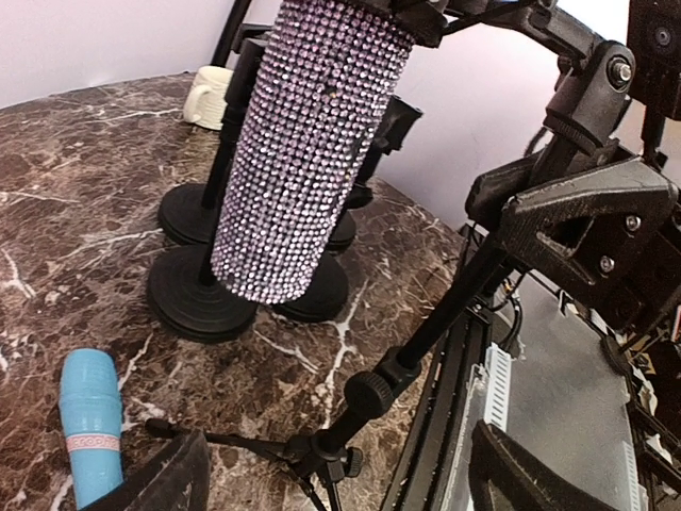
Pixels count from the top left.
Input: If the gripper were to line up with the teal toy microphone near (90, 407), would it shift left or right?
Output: left
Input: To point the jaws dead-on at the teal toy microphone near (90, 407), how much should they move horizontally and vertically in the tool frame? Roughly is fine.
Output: left: 0.15 m and down: 0.07 m
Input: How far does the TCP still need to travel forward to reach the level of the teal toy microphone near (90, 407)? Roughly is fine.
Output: 0.06 m
